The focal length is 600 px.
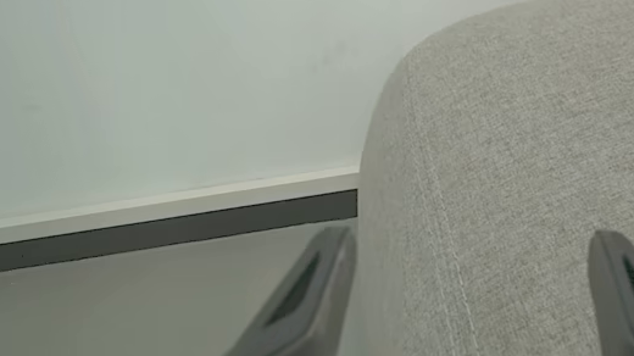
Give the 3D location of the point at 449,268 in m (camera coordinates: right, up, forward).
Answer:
(0.045, -0.032, 0.205)

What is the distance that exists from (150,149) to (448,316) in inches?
21.31

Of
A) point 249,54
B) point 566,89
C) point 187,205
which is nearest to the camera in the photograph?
point 566,89

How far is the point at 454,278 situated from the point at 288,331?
0.126 metres

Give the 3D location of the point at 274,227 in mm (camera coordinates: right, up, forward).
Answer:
(-48, -59, 735)

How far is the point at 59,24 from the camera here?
61.1 centimetres

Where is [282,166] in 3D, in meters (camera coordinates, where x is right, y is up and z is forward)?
(-0.037, 0.013, 0.694)

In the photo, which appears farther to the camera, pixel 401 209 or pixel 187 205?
pixel 187 205

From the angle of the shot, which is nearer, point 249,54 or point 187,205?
point 249,54

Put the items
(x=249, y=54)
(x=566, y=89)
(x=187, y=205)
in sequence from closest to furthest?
(x=566, y=89)
(x=249, y=54)
(x=187, y=205)

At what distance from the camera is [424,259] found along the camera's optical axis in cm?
22.1

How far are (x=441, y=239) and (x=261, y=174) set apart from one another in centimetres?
49.4

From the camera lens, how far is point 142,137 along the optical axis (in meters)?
0.677

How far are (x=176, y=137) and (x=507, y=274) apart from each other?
0.537 metres

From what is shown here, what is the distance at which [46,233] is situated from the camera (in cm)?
73.6

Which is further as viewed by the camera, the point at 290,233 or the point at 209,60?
the point at 290,233

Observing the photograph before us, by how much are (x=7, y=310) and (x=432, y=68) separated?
0.599 meters

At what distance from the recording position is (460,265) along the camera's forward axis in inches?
7.94

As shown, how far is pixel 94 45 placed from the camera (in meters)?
0.621

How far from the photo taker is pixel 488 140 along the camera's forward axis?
23.8 cm

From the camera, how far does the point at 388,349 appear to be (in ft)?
0.736

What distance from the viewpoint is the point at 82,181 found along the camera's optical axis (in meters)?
0.712

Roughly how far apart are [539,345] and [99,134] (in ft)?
1.948
